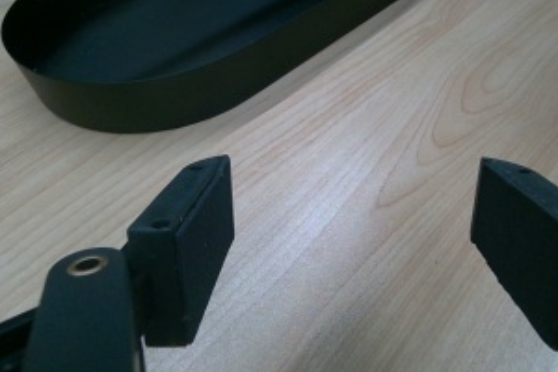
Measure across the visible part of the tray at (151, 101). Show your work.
Actual size ≈ 18.3 cm
Opposite edges: (2, 36), (343, 36)
Apparent size = 343 - 2 = 341 px
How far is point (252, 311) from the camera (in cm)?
13.9
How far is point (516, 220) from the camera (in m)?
0.082
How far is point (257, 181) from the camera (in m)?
0.177
